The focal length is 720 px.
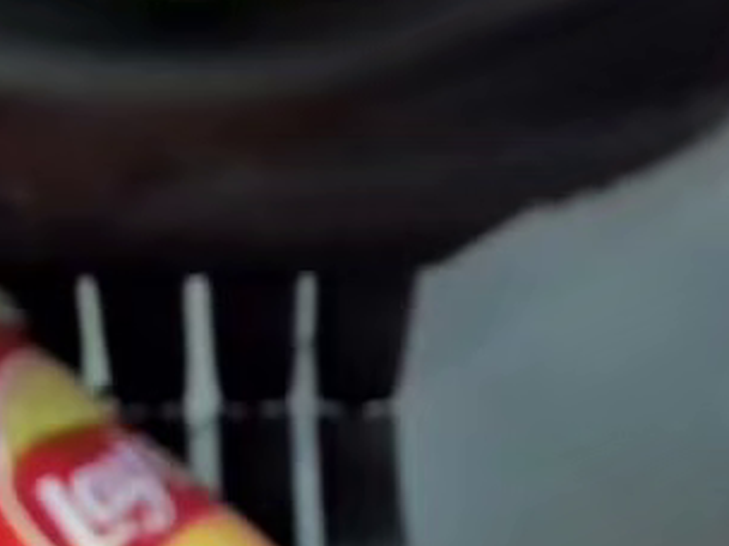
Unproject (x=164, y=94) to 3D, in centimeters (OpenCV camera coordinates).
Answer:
(-1.4, -1.2, 5.1)

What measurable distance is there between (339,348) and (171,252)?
4.8 cm

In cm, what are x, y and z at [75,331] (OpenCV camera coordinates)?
(-4.4, 0.8, 10.6)

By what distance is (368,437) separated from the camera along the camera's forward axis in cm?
11.9

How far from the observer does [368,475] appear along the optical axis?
11.7 centimetres

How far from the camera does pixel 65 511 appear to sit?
68mm

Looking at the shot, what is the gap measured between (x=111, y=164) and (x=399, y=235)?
0.029 m

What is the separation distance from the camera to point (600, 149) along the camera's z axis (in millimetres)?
68

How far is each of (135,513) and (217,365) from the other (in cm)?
4.4

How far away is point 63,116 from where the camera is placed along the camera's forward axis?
2.02 inches

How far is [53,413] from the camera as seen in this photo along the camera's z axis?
7.6cm

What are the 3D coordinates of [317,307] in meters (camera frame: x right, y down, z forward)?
(-0.007, 0.005, 0.114)

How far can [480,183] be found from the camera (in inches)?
2.71

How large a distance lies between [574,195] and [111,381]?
0.076m

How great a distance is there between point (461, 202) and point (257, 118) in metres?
0.023

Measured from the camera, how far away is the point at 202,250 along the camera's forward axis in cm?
7.3

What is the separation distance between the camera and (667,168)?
243 mm

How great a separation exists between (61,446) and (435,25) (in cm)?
5.4
